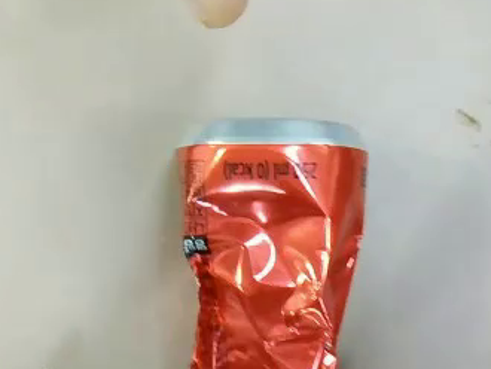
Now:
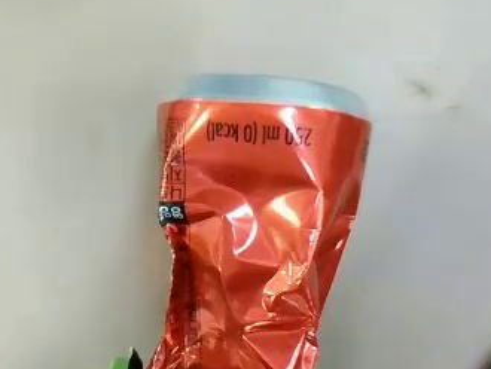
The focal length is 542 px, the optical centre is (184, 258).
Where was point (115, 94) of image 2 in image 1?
[177, 97]
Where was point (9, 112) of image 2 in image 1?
[68, 105]
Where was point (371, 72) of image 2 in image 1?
[426, 97]
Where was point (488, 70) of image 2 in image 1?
out of view
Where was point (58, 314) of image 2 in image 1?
[99, 312]
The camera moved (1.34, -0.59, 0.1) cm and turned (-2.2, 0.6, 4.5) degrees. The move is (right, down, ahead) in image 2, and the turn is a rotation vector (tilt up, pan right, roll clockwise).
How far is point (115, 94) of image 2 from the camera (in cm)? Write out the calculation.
Match in image 1: (177, 97)
Lens distortion: too large to triangulate
Depth ≈ 16.4 cm
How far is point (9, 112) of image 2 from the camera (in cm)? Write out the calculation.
Match in image 1: (68, 105)
Lens distortion: too large to triangulate
Depth ≈ 16.9 cm
